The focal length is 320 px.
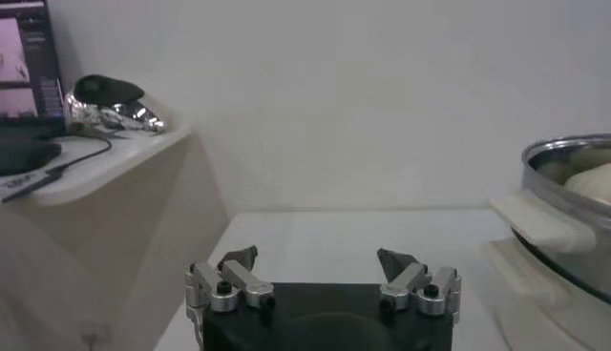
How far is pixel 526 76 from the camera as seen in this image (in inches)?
22.71

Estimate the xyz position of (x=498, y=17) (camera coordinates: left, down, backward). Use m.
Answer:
(-0.335, -0.277, -0.542)

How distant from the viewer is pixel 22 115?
653mm

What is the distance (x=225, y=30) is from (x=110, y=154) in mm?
306

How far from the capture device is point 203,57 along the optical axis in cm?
61.4

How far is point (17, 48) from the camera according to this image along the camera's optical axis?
2.045ft

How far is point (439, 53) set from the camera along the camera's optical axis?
1.892 ft

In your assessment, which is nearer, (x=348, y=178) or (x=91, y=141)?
(x=91, y=141)

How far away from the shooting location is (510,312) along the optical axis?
359mm

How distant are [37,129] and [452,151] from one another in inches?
33.46

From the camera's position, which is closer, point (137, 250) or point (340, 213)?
point (340, 213)

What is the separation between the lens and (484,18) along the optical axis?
0.546m

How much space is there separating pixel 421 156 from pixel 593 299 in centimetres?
42.4

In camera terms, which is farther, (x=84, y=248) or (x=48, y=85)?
(x=84, y=248)

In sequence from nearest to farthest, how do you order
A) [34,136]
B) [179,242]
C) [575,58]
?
[575,58] < [34,136] < [179,242]

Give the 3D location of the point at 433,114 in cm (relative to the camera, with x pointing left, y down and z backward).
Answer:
(-25.0, -12.2, -61.7)

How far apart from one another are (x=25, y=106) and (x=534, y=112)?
1026 mm

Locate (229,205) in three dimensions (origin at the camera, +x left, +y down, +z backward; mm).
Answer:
(180, 67, -728)

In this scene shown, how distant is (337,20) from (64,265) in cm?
92.1

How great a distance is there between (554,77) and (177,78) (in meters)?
0.721

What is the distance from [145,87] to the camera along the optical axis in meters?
0.646

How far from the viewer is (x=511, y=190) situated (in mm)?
655

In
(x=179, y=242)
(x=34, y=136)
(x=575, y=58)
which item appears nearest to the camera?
(x=575, y=58)
